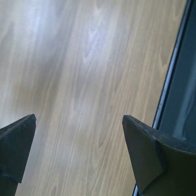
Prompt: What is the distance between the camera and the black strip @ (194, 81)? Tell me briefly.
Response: About 369mm from the camera.

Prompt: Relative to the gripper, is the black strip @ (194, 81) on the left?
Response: no

